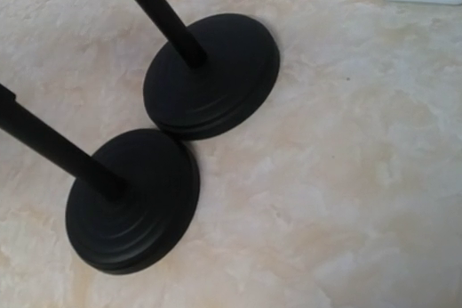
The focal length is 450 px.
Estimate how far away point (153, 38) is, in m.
0.408
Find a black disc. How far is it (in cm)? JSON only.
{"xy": [195, 104], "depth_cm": 32.0}
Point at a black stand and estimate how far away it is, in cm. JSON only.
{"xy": [135, 191], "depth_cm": 31.4}
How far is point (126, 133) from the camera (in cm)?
34.9
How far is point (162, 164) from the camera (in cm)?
31.4
